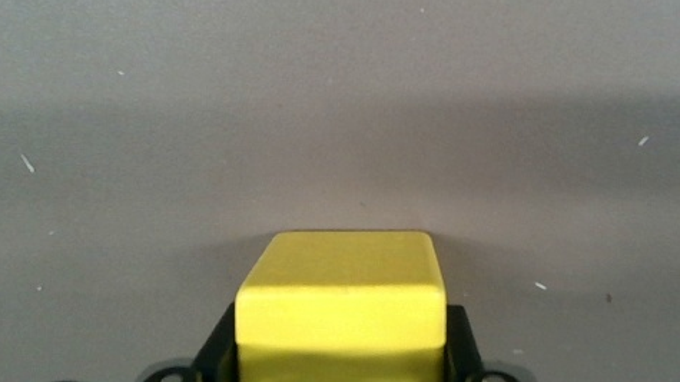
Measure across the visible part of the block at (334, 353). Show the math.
Real size ≈ 5.0 cm
Edge pixels: (238, 353), (444, 353)
Size in pixels = 444 - 238 = 206 px
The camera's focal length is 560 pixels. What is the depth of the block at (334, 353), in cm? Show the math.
Distance from the camera = focal length * real size / size in pixels = 560 * 5.0 / 206 = 13.6 cm
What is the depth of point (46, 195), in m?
0.176
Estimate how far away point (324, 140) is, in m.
0.170
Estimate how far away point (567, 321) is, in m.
0.179
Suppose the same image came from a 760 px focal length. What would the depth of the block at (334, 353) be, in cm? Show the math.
Distance from the camera = focal length * real size / size in pixels = 760 * 5.0 / 206 = 18.4 cm
